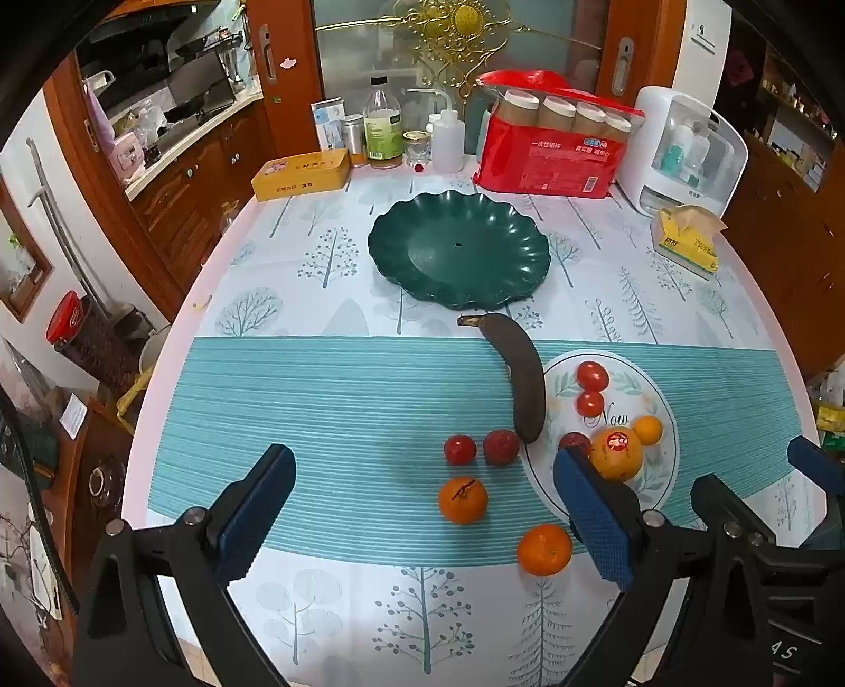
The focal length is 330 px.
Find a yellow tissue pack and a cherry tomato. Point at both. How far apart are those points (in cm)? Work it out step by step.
Yellow tissue pack: pixel (687, 243), depth ≈ 39.9 cm
Cherry tomato: pixel (460, 449), depth ≈ 26.5 cm
Gap in the image plane ≈ 51.5 cm
Depth gap = 39.9 - 26.5 = 13.4 cm
Distance = √(gap in the image plane² + depth gap²) = √(51.5² + 13.4²) = 53.2 cm
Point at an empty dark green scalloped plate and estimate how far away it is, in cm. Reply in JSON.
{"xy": [460, 249], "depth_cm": 42.2}
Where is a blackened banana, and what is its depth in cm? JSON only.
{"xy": [520, 376], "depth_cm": 29.4}
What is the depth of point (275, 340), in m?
0.353
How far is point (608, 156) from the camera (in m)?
0.429
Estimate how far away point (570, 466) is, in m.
0.097
